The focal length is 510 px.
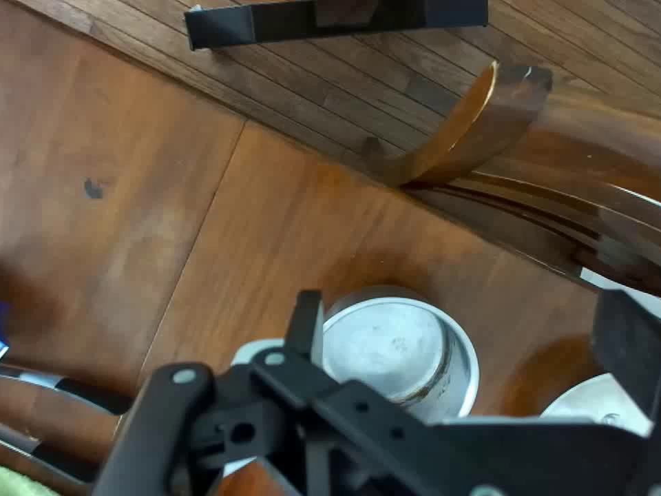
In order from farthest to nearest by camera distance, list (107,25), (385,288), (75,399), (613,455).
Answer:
(107,25) > (75,399) > (385,288) > (613,455)

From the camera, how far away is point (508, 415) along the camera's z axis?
52.7cm

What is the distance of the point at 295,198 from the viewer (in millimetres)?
469

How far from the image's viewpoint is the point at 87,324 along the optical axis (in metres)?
0.497

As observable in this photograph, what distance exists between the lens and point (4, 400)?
1.689 ft

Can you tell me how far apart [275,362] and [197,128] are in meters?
0.377

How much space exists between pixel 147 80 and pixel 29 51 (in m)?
0.095

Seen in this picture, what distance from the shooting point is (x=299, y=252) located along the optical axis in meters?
0.481

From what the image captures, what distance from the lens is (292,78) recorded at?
127.7 cm

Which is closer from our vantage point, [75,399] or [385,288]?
[385,288]

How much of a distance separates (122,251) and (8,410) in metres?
0.203

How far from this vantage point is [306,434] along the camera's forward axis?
0.097m

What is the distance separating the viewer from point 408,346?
49.9 cm

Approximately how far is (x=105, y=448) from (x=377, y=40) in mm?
1079

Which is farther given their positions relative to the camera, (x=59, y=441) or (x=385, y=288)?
(x=59, y=441)

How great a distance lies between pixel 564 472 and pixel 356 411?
0.036 m

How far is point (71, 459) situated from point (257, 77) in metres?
0.988

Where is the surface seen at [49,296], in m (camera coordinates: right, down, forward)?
(-0.261, 0.045, 0.490)

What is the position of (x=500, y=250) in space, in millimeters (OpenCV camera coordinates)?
(165, 2, 482)

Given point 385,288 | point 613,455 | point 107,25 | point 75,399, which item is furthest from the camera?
point 107,25

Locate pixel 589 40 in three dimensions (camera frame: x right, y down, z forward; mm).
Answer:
(660, -528, 1248)

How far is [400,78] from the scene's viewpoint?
50.19 inches

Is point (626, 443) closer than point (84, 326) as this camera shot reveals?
Yes
